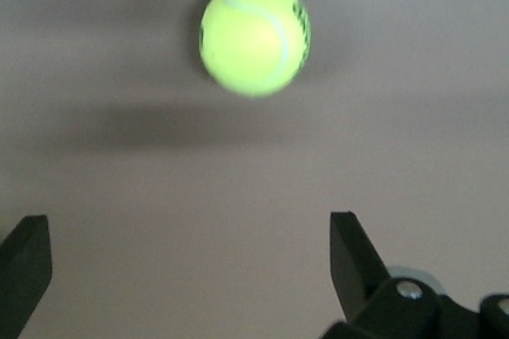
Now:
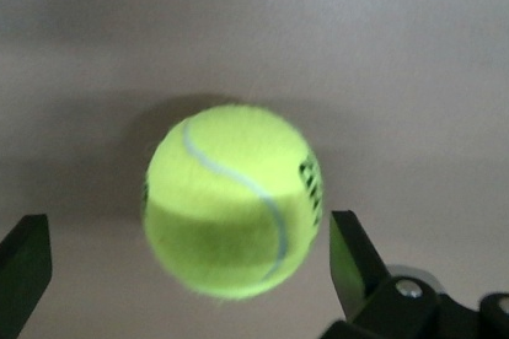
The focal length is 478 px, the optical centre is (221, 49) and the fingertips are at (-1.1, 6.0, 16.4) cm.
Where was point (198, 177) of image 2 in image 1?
[231, 15]
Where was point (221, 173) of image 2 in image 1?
[245, 10]
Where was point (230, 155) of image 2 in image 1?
out of view
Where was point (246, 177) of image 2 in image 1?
[260, 9]
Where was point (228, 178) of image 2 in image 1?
[249, 12]
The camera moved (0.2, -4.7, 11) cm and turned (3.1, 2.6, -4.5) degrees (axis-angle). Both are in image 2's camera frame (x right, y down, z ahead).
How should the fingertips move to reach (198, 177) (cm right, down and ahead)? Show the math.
In image 1: (231, 15)
Lens distortion: small
Without the rotation = (231, 15) rotated by (-3.1, -2.6, 4.5) degrees = (211, 41)
Disparity in y = 41 - 177 = -136 px
Pixels from centre = 41 - 49 = -8 px
Depth = (focal length × move down - pixels from centre × move ahead) / disparity = (478 × (-4.7) - (-8) × 11) / (-136) = (-2246.6 - (-88)) / (-136) = -2158.6 / (-136) = 15.9 cm
Right of the camera = (x - centre x) × depth / focal length = (198 - 221) × 15.9 / 478 = -0.8 cm
Down from the camera = (y - centre y) × depth / focal length = (177 - 49) × 15.9 / 478 = 4.3 cm
From the fingertips = (right, down, depth) - fingertips = (-0.8, 4.3, 15.9) - (-1.1, 6.0, 16.4) = (0.3, -1.7, -0.5) cm
Would the fingertips close on that exact spot? maybe
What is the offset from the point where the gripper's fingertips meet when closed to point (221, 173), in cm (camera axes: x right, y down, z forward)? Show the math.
In image 1: (245, 10)
Lens distortion: small
Without the rotation = (245, 10) rotated by (-3.1, -2.6, 4.5) degrees = (225, 37)
Disparity in y = 37 - 173 = -136 px
Pixels from centre = 37 - 49 = -12 px
Depth = (focal length × move down - pixels from centre × move ahead) / disparity = (478 × (-4.7) - (-12) × 11) / (-136) = (-2246.6 - (-132)) / (-136) = -2114.6 / (-136) = 15.5 cm
Right of the camera = (x - centre x) × depth / focal length = (221 - 221) × 15.5 / 478 = 0.0 cm
Down from the camera = (y - centre y) × depth / focal length = (173 - 49) × 15.5 / 478 = 4.0 cm
From the fingertips = (right, down, depth) - fingertips = (0.0, 4.0, 15.5) - (-1.1, 6.0, 16.4) = (1.1, -2.0, -0.9) cm
Would the fingertips close on that exact spot? no
